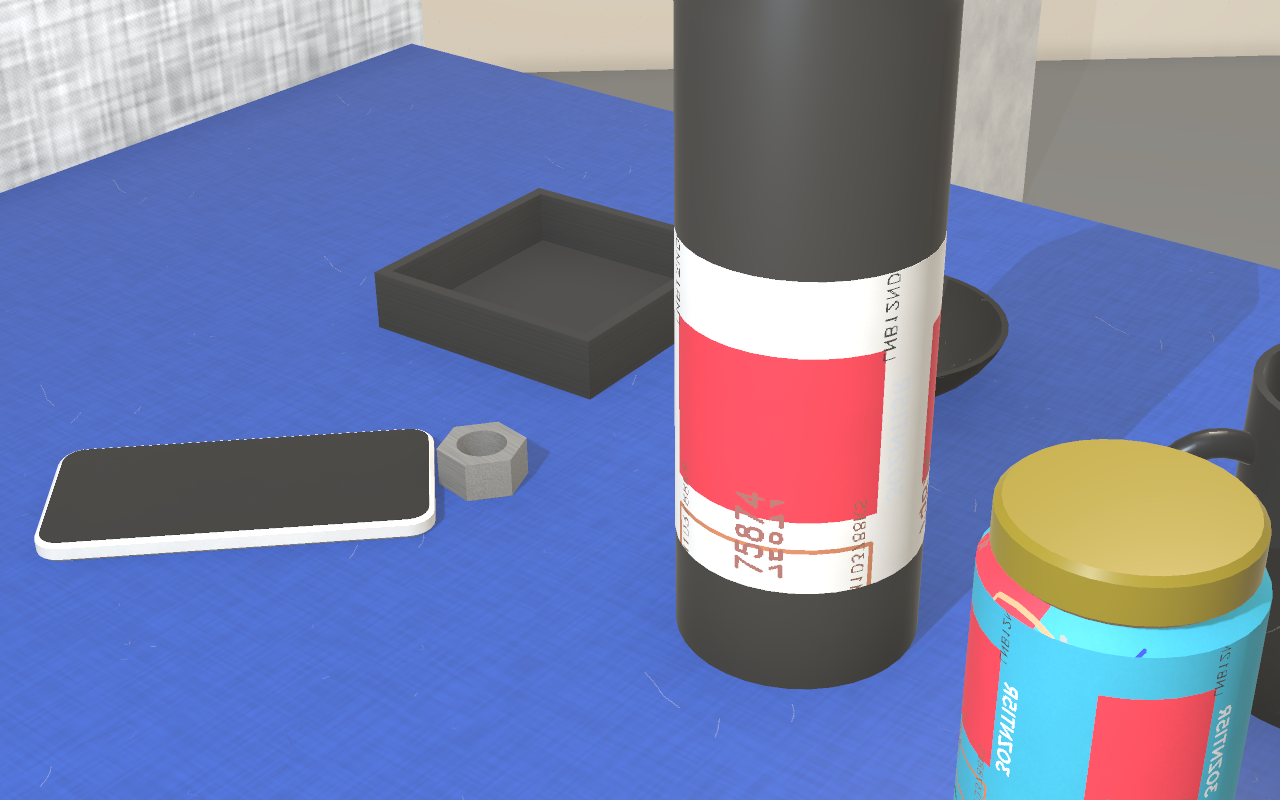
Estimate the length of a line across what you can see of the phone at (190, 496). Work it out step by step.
Real span ≈ 15.4 cm
Endpoints: (44, 507), (434, 480)
Apparent span = √((434 - 44)² + (507 - 480)²) = 391 px
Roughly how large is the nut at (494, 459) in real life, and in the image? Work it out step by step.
Real span ≈ 3.6 cm
Endpoints: (438, 465), (527, 457)
Apparent span = √((527 - 438)² + (465 - 457)²) = 89 px
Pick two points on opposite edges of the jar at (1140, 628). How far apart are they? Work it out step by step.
Real span ≈ 7.1 cm
Endpoints: (970, 613), (1263, 640)
Apparent span = √((1263 - 970)² + (640 - 613)²) = 294 px
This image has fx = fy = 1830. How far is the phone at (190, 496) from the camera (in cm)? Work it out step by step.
Distance from the camera = focal length · real span / apparent span = 1830 · 15.4 / 391 = 72.1 cm
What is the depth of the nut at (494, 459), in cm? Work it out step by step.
Distance from the camera = focal length · real span / apparent span = 1830 · 3.6 / 89 = 74.0 cm
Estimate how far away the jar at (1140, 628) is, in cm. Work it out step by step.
Distance from the camera = focal length · real span / apparent span = 1830 · 7.1 / 294 = 44.2 cm
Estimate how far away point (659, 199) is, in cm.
101.0
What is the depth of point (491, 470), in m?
0.735
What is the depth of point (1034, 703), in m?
0.452
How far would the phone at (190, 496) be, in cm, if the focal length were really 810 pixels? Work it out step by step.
Distance from the camera = focal length · real span / apparent span = 810 · 15.4 / 391 = 31.9 cm
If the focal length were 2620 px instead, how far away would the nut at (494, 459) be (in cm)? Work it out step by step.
Distance from the camera = focal length · real span / apparent span = 2620 · 3.6 / 89 = 106.0 cm
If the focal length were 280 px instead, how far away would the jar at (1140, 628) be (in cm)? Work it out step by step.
Distance from the camera = focal length · real span / apparent span = 280 · 7.1 / 294 = 6.8 cm
